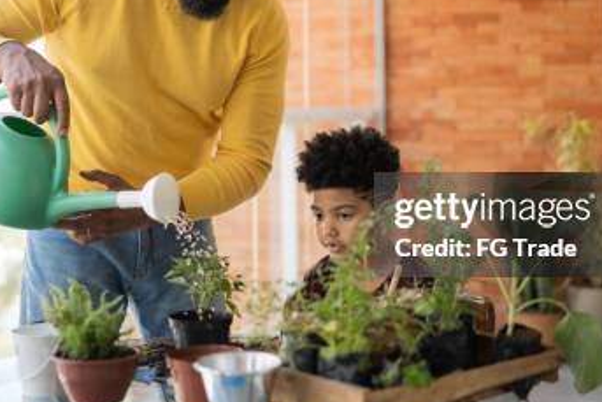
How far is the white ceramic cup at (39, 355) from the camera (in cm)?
134.2
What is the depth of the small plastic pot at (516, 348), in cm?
131.2
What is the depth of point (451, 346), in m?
1.219
